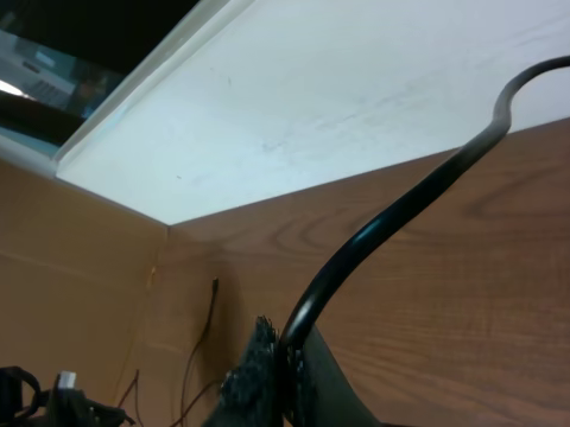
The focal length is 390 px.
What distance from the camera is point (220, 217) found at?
3.228ft

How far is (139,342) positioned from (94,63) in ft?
2.349

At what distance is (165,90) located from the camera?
1.894 feet

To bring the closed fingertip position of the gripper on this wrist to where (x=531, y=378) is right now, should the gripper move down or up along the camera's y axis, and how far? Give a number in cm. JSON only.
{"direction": "down", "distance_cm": 13.6}

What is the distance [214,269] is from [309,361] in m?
0.858

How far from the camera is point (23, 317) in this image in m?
0.910

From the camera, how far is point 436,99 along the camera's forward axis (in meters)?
0.482

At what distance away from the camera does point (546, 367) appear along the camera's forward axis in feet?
1.298

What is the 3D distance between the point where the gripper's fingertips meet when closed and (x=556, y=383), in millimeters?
419

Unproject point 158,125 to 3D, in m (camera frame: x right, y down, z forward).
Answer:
(-0.223, -0.156, 0.672)

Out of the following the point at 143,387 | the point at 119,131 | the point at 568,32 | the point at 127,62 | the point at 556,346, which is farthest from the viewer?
the point at 143,387

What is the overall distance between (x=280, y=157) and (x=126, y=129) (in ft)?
0.967

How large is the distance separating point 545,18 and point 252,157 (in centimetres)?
46.4

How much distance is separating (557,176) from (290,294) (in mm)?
435

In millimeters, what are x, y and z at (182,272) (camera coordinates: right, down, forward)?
(-271, 155, 1009)

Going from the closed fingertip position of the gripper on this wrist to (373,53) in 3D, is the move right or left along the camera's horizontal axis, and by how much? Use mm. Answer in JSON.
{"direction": "right", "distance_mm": 103}

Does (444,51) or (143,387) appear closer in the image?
(444,51)

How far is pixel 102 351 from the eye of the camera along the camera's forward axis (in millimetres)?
1013

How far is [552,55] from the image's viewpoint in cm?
39.4

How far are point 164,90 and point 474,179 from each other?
466 mm

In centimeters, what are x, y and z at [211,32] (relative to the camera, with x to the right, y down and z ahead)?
(-8.9, -22.1, 46.4)

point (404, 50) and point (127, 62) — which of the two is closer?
point (404, 50)

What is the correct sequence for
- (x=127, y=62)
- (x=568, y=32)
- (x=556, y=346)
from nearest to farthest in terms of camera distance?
(x=568, y=32) < (x=556, y=346) < (x=127, y=62)

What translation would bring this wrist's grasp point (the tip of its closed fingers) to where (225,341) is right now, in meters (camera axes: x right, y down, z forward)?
(-0.118, 0.223, 0.678)

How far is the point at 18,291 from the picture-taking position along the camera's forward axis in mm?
909

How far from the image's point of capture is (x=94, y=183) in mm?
991

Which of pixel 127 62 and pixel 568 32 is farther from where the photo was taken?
pixel 127 62
